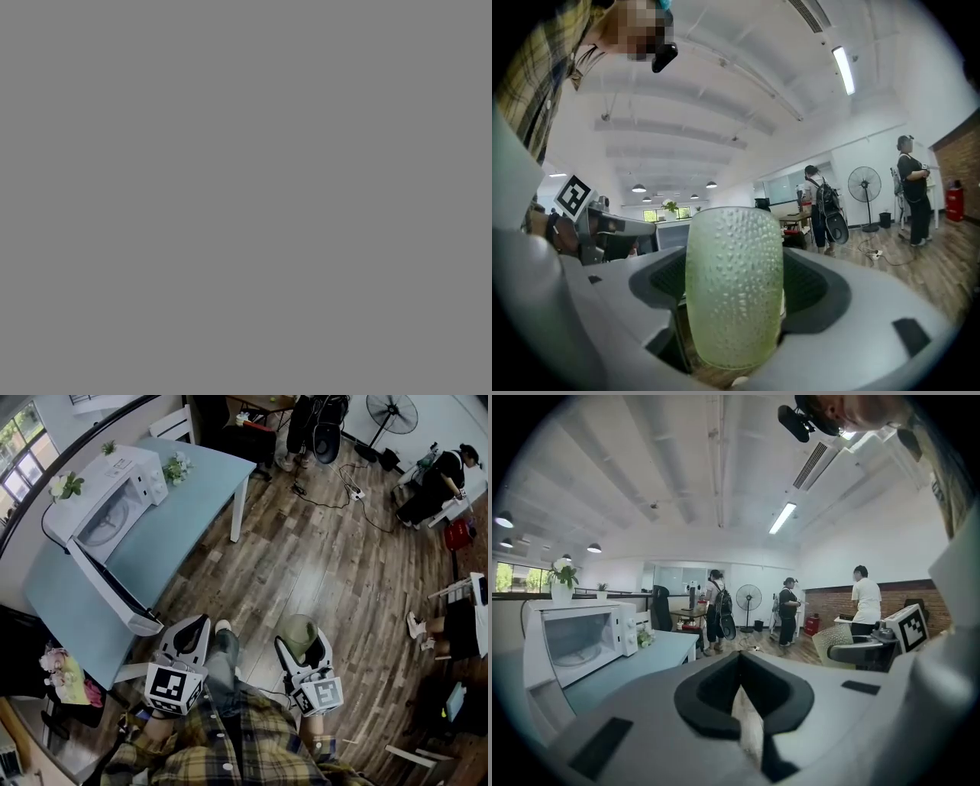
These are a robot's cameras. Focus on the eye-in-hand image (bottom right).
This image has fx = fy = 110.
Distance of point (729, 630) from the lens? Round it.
2.0 meters.
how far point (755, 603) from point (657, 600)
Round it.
2.7 meters.
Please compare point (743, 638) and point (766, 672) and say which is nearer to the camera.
Point (766, 672).
